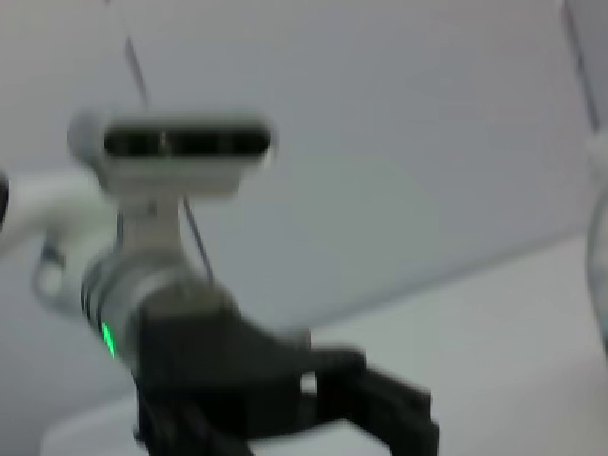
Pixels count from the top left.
Please tell me the depth of the spot at pixel [276, 2] as seen from the camera. (Unit: mm)
I'd say 814 mm.

Please tell me the depth of the spot at pixel [5, 455] as seen from the camera. (Unit: mm)
I'd estimate 825 mm.

Are the camera and the spot at pixel [473, 81] separated by more than 400 mm?
yes

Pick the nearer of the spot at pixel [479, 385] and the spot at pixel [221, 61].
The spot at pixel [479, 385] is closest.

Depth reading at the spot at pixel [503, 163] (mm)?
It's roughly 890 mm from the lens.

What's the distance to the spot at pixel [515, 266] from the camera position (mm)?
Maybe 836 mm.

Between the spot at pixel [473, 81] and the spot at pixel [515, 266], how far is it (mm)?
approx 174 mm

